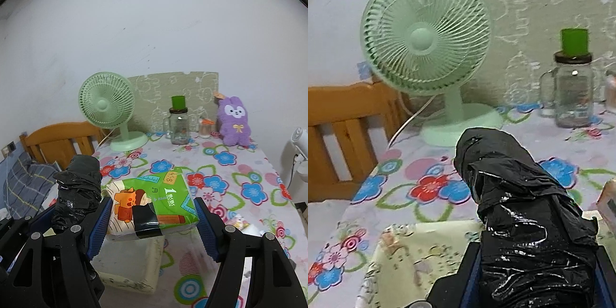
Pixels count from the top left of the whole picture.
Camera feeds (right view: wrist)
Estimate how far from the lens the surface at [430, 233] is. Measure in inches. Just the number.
9.8
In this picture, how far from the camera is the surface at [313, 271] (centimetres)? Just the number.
35.9
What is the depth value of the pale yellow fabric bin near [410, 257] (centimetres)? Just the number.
26.3
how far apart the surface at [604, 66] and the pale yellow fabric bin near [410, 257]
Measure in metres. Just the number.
0.597
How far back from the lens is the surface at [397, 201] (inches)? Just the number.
18.2
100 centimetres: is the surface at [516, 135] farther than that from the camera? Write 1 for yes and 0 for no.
0
